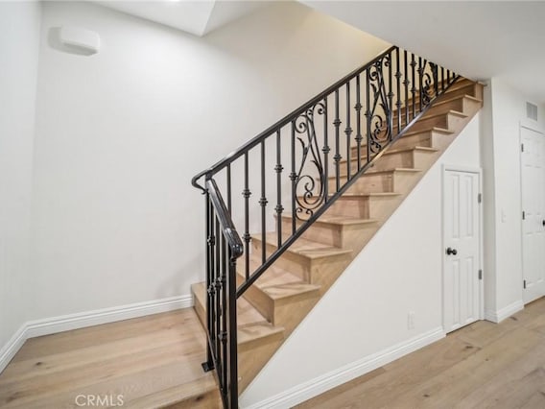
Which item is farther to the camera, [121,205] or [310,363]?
[121,205]

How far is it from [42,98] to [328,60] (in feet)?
10.4

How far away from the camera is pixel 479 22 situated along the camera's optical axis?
5.90 ft

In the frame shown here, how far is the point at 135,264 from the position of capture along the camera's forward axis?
2320 millimetres

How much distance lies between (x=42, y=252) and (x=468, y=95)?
4347 mm

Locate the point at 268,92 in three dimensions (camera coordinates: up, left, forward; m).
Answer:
(1.32, 0.05, 2.99)

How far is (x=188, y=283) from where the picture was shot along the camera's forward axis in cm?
254

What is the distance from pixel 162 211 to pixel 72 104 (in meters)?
1.14

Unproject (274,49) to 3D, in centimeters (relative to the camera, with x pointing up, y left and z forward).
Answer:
(186, -3, 305)

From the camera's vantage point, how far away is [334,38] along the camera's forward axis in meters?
3.51

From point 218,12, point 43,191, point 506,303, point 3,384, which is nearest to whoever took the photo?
point 3,384

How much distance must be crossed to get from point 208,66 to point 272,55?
0.84 m

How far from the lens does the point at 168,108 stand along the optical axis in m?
2.45

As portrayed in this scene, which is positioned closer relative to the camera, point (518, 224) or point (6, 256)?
point (6, 256)

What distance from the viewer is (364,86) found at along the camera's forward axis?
12.3 ft

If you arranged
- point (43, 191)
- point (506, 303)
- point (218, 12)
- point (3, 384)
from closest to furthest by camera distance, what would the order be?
point (3, 384), point (43, 191), point (218, 12), point (506, 303)

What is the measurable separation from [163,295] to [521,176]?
424cm

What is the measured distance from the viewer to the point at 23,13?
175cm

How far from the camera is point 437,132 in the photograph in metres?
2.42

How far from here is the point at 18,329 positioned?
184 cm

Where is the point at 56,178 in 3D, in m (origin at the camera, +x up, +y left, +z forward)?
(0.22, 1.77, 2.05)

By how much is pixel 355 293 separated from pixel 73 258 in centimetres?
230

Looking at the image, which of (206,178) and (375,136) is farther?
(375,136)
